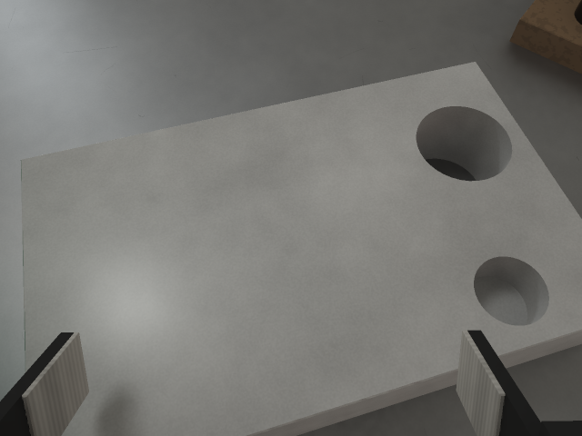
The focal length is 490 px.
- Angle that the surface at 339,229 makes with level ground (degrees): 0
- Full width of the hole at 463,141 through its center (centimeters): 4.0
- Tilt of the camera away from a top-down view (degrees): 30
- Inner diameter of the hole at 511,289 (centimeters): 2.6
